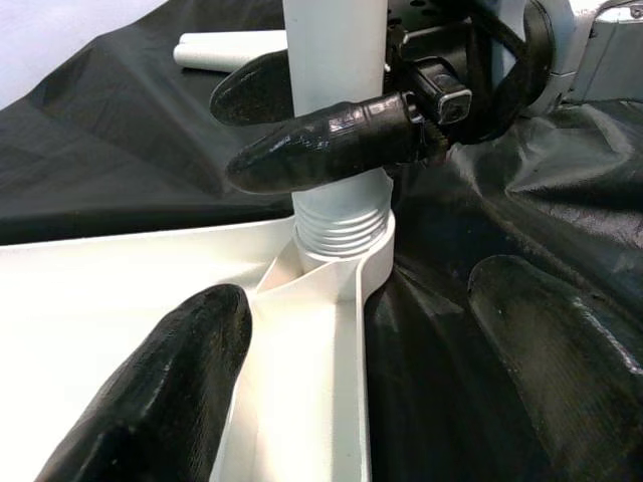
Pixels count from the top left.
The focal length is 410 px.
distance camera point column 140, row 207
[inches] Number only. -> 10.7
Okay, point column 77, row 55 versus point column 209, row 377: which one's closer to the camera? -> point column 209, row 377
Give the depth of point column 193, row 91 relative to the camera. [inches] Number only. -> 14.9
What depth does the camera see point column 531, row 330 at, in inches? Number only. -> 3.1
Give me the range from the camera to point column 70, row 217. [inches] Number only. -> 10.7
Along the viewing direction, how far away is point column 90, row 23, in inches? Number only. -> 20.3
